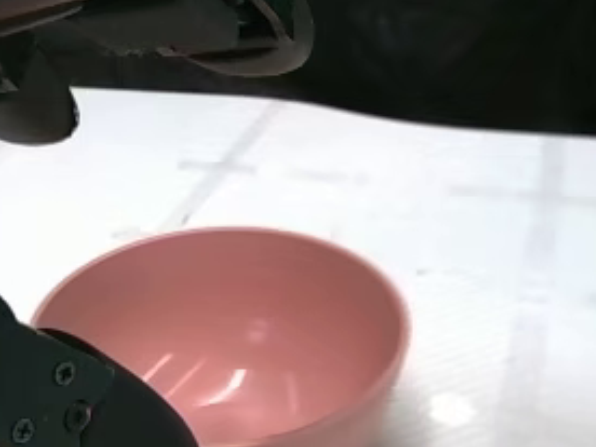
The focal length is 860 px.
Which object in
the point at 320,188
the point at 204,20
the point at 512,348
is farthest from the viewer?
the point at 320,188

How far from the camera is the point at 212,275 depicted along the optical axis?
29.5cm

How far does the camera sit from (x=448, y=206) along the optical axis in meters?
0.446

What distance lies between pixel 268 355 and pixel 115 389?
6.85 inches

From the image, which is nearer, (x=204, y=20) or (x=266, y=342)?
(x=204, y=20)

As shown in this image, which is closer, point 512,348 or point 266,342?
point 266,342

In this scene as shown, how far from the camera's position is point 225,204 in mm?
452

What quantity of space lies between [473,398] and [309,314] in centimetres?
7.0

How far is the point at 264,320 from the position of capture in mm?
295

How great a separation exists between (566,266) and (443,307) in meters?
0.065

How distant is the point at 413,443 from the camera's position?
0.963ft

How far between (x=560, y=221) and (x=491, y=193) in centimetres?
4.0

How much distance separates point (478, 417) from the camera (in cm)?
30.7

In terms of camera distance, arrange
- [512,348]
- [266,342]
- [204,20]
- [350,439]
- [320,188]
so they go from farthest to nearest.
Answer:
[320,188], [512,348], [266,342], [350,439], [204,20]

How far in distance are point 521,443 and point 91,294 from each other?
148mm

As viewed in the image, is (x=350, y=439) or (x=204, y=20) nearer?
(x=204, y=20)

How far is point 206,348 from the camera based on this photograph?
295mm

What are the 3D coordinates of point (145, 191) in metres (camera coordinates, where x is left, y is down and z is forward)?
(0.084, -0.018, 0.466)

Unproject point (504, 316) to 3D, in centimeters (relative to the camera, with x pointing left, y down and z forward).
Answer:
(-8.0, 3.7, 36.0)

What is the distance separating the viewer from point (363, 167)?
1.603 feet

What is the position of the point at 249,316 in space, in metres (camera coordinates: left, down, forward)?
(0.017, 0.032, 0.296)

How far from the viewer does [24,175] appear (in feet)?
1.585

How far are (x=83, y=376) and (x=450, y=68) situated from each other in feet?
2.337
